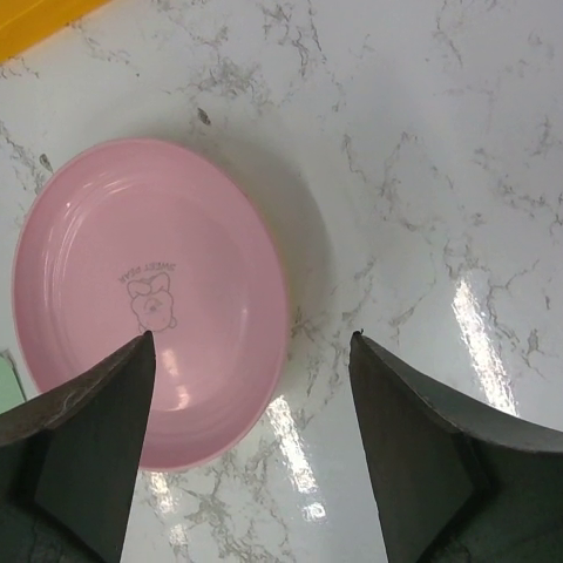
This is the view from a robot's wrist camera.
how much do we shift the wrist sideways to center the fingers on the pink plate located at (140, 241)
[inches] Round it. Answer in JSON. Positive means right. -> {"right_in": -3}
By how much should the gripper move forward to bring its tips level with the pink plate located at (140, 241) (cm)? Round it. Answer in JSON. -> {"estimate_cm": 13}
